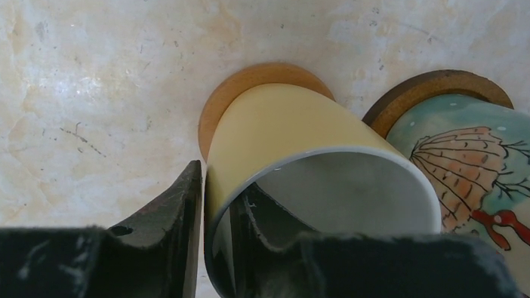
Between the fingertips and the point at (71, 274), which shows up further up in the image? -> The fingertips are further up in the image.
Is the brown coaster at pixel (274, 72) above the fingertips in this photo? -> Yes.
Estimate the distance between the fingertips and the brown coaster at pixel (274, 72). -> Around 2.9 in to the brown coaster at pixel (274, 72).
